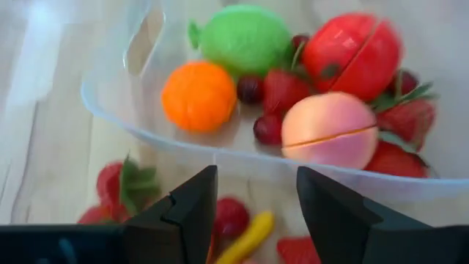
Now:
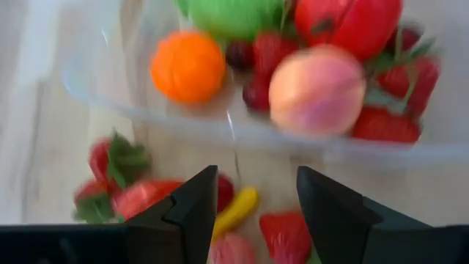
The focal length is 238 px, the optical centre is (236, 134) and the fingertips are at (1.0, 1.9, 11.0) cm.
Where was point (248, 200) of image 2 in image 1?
[263, 226]
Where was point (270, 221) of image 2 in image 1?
[286, 244]
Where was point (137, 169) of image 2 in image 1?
[146, 195]
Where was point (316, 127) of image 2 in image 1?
[331, 162]
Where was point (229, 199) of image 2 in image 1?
[245, 225]
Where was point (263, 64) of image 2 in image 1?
[274, 99]
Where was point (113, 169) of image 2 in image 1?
[123, 193]
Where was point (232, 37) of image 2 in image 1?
[243, 73]
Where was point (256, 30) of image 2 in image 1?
[267, 67]
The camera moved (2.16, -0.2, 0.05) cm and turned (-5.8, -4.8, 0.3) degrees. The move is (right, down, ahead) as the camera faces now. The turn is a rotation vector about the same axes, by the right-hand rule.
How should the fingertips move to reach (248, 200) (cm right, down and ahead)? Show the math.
Same point in image 1: (263, 226)
Lens distortion: small
With the camera's turn undone = (263, 226) rotated by (5.8, 4.8, -0.3) degrees = (283, 200)
Shift in x = 283 - 248 = 35 px
Pixels from centre = 283 - 236 = 47 px
Depth = (focal length * move right - pixels from centre * move ahead) / shift = (238 * 2.16 - 47 * 0.05) / 35 = (514.08 - 2.35) / 35 = 511.73 / 35 = 14.6 cm
Right of the camera = (x - centre x) * depth / focal length = (248 - 236) * 14.6 / 238 = 0.7 cm
Down from the camera = (y - centre y) * depth / focal length = (200 - 134) * 14.6 / 238 = 4.0 cm
Offset = (right, down, depth) - fingertips = (0.7, 4.0, 14.6) - (1.0, 1.9, 11.0) = (-0.3, 2.1, 3.6) cm
Between the fingers? no
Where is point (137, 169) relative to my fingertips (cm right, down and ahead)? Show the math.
Same point in image 1: (146, 195)
Lens distortion: small
With the camera's turn undone = (146, 195) rotated by (5.8, 4.8, -0.3) degrees = (170, 169)
Shift in x = 170 - 137 = 33 px
Pixels from centre = 170 - 236 = -66 px
Depth = (focal length * move right - pixels from centre * move ahead) / shift = (238 * 2.16 - (-66) * 0.05) / 33 = (514.08 - (-3.3)) / 33 = 517.38 / 33 = 15.7 cm
Right of the camera = (x - centre x) * depth / focal length = (137 - 236) * 15.7 / 238 = -6.5 cm
Down from the camera = (y - centre y) * depth / focal length = (169 - 134) * 15.7 / 238 = 2.3 cm
Offset = (right, down, depth) - fingertips = (-6.5, 2.3, 15.7) - (1.0, 1.9, 11.0) = (-7.5, 0.4, 4.7) cm
Between the fingers? no
